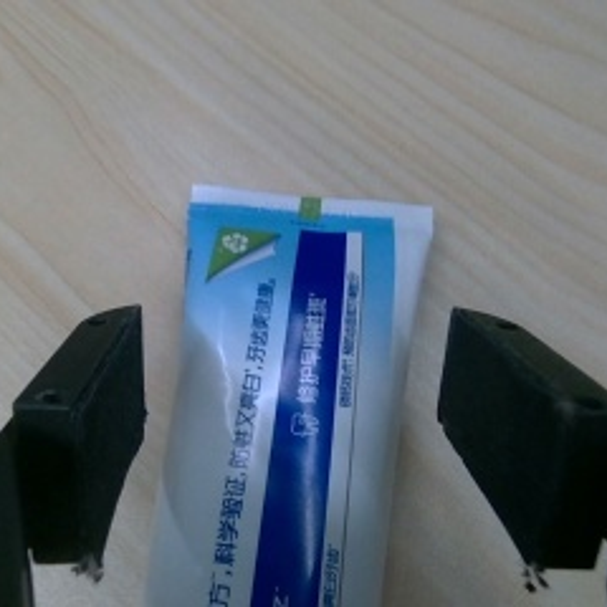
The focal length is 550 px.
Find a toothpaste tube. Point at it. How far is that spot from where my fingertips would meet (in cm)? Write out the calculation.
Where the fingertips would meet: at (282, 335), depth ~ 11.2 cm
Toothpaste tube: at (304, 264), depth ~ 12.0 cm
Ahead = object depth - fingertip depth = 12.0 - 11.2 = 0.8 cm
Right of the fingertips ~ 0.5 cm
Down from the fingertips ~ -1.5 cm
Total distance = sqrt(ahead**2 + right**2 + down**2) = sqrt(0.8**2 + 0.5**2 + (-1.5)**2) = 1.8 cm
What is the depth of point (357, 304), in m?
0.116
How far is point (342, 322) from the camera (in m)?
0.113
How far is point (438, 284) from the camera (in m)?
0.135
